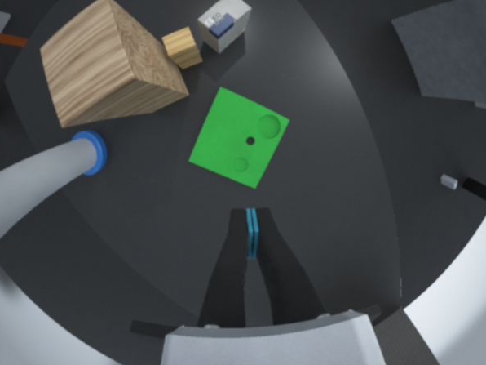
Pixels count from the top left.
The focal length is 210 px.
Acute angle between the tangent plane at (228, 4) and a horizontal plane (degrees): 0
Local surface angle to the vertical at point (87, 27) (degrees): 90
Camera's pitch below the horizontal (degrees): 68
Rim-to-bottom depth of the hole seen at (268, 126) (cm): 0.6
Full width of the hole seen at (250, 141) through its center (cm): 1.6
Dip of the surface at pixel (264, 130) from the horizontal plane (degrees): 1
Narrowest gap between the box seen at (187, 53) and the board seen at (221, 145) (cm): 5.6
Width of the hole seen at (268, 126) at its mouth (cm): 4.3
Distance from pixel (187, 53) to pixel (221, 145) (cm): 16.6
